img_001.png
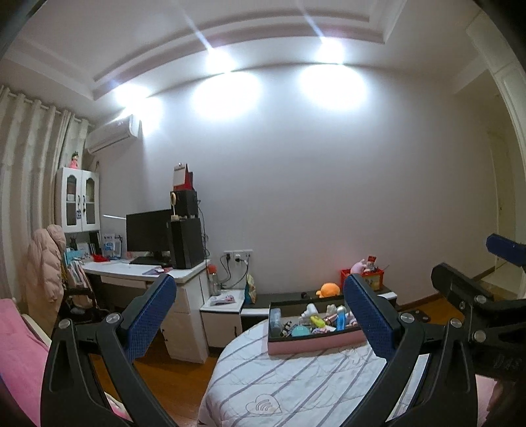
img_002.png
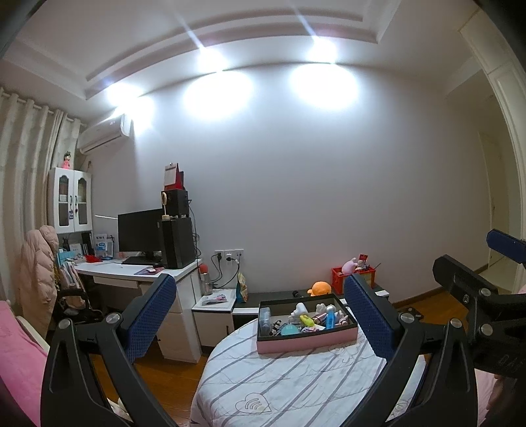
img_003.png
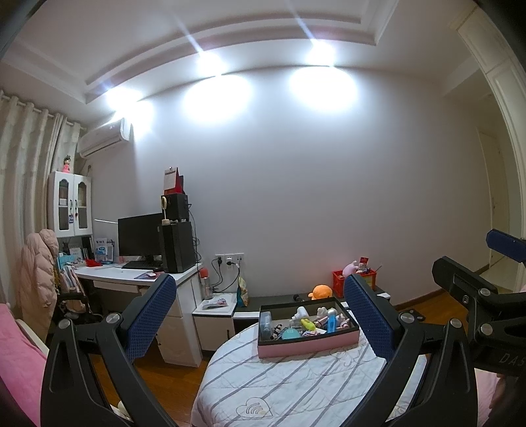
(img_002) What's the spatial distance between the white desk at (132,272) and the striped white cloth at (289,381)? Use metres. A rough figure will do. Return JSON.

{"answer_m": 1.3}

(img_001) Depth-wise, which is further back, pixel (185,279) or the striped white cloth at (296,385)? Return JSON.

{"answer": "pixel (185,279)"}

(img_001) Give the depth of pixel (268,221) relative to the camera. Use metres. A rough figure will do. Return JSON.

{"answer_m": 1.7}

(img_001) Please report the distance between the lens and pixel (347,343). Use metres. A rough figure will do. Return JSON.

{"answer_m": 0.4}

